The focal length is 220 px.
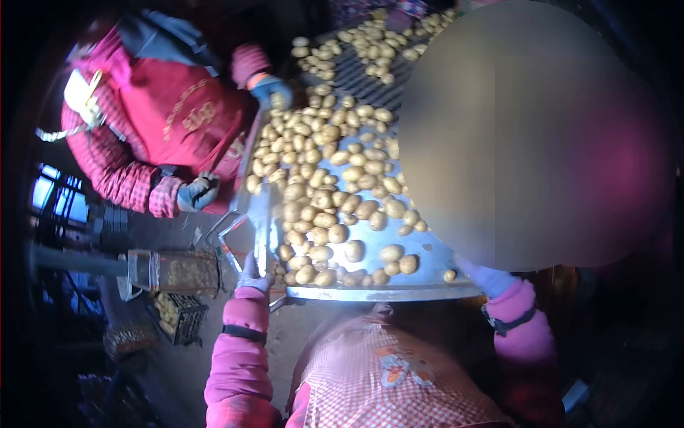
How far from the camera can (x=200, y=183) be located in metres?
0.39

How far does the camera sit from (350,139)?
538mm

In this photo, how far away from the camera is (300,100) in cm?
57.1

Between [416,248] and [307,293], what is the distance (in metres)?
0.27

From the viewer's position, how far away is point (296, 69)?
1.923 feet

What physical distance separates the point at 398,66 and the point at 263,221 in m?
0.61

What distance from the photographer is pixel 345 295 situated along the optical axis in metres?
0.45

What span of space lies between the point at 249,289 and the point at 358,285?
232 millimetres

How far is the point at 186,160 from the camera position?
0.42 m

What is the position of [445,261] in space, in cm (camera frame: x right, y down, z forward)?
(20.5, 8.3, 47.3)

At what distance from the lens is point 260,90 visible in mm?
438

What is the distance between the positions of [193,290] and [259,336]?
4.249ft

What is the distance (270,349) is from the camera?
1178mm

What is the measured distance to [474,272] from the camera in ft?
1.05

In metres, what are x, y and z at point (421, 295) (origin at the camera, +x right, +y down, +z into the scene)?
(0.134, 0.143, 0.419)

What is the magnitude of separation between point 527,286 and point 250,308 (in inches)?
18.64

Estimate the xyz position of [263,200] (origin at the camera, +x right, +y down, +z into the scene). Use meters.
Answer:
(-0.217, -0.058, 0.477)

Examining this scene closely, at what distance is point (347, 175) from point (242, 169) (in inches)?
11.45
